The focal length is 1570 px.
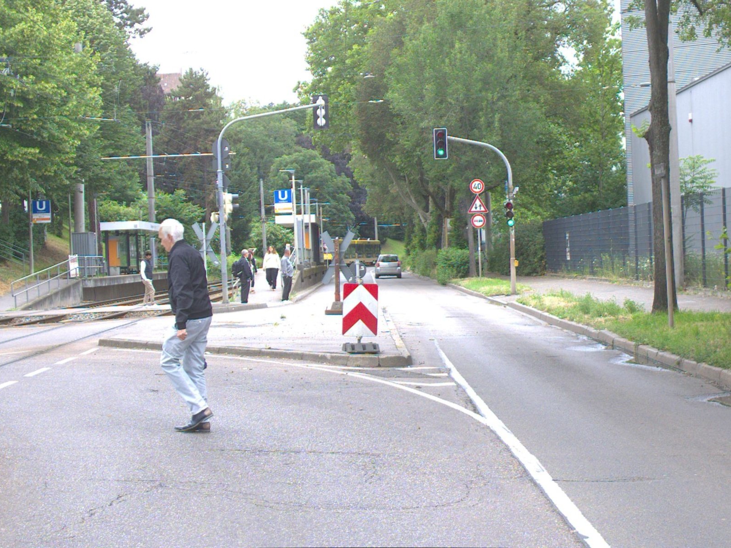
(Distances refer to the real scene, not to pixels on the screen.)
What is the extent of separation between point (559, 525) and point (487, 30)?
59.3m

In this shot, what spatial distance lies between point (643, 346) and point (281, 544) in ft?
57.0

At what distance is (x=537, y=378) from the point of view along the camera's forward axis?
19640 mm

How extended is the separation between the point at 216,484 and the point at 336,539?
215 centimetres

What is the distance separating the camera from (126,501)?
9593 mm

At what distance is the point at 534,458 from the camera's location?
1186cm

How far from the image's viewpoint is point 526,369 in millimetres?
21313

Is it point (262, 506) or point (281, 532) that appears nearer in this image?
point (281, 532)

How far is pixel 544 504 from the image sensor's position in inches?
379

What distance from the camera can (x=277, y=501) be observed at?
971 centimetres

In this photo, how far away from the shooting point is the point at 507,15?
6797 cm

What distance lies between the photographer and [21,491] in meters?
10.0

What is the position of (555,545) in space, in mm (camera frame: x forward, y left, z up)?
(8243, -1001, -1419)

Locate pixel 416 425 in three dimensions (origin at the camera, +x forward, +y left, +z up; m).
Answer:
(14.04, -0.46, -1.35)

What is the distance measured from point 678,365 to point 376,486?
12.2 meters

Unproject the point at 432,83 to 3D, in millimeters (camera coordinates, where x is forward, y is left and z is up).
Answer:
(68589, -2944, 8309)

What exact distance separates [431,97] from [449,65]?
1.60 m

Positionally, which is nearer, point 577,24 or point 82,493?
point 82,493

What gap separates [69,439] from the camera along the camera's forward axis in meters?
12.9

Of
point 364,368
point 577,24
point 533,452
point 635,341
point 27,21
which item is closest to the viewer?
point 533,452

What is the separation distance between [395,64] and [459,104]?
23.8 ft

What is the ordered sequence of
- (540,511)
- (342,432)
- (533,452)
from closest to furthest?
(540,511) → (533,452) → (342,432)

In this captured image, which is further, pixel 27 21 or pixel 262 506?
pixel 27 21
